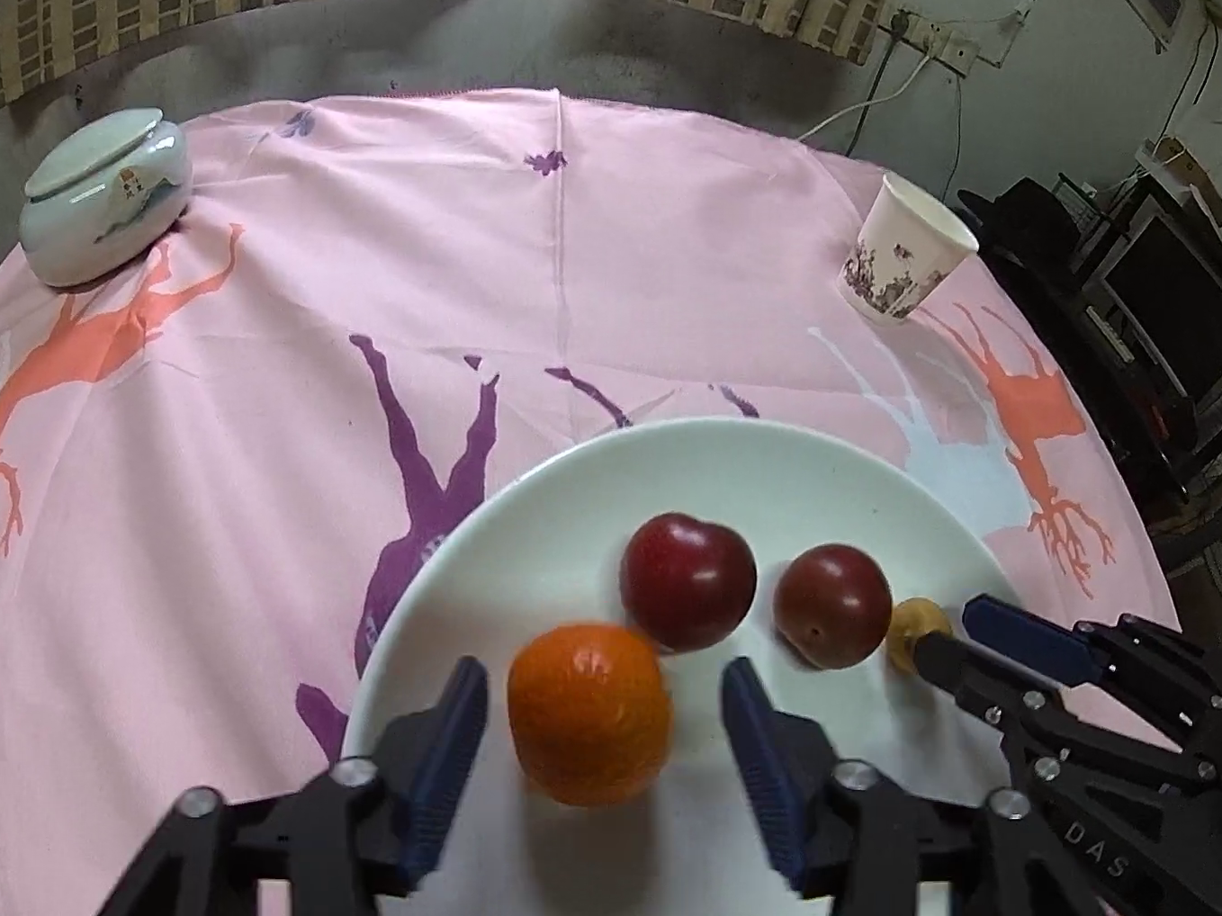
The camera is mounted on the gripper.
If the robot collected items in top-down order as shown in the photo, which of the paper cup or the orange @ (589, 708) would be collected later?
=> the orange
Suppose the image is a map with north at the bottom. Is the orange @ (589, 708) north of the paper cup?
=> yes
To place a cup beside the paper cup on the side away from the orange @ (589, 708), should it go right or left of the paper cup in the image?
=> right
Looking from the camera, where would a wedge on the orange @ (589, 708) stop it from drifting sideways into the paper cup, right or left?
=> right
